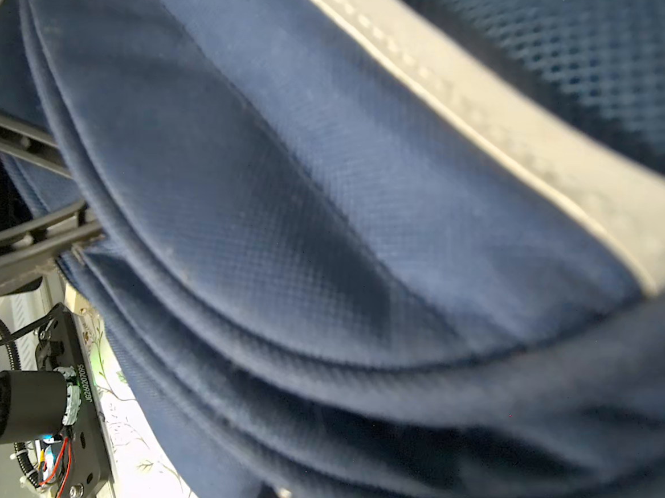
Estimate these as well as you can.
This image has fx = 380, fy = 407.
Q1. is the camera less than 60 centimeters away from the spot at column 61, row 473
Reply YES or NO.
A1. YES

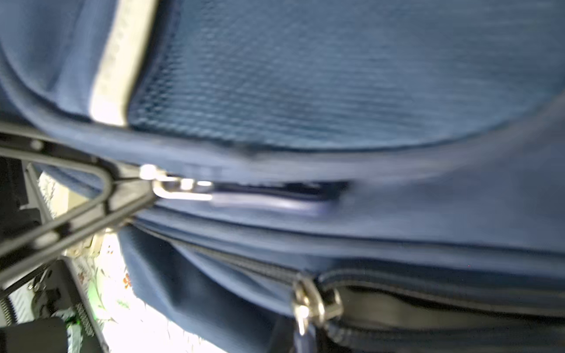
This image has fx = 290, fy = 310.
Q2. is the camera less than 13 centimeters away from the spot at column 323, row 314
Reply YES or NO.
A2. YES

